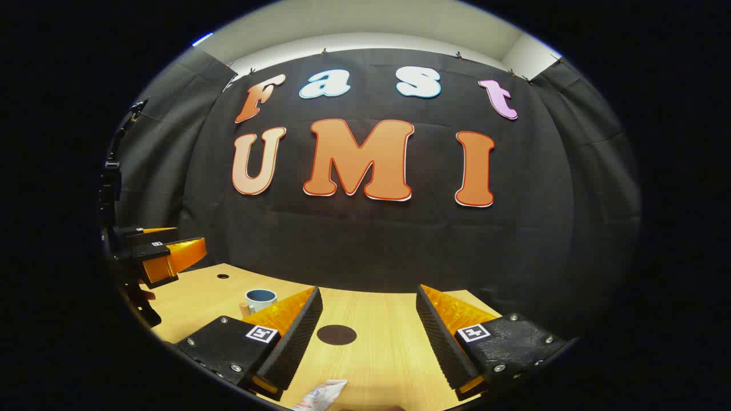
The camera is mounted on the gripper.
> Which of the dark round coaster at <336, 334> and pixel <388, 92> is the camera farther from? Return JSON.
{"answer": "pixel <388, 92>"}
> How far away from the viewer does pixel <321, 233> sit? Report lengths in m. Roughly is fine. Return JSON.
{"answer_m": 0.60}
> How far from the camera would you say pixel <503, 166> is? Report lengths in m. Roughly is fine. Return JSON.
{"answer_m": 0.51}
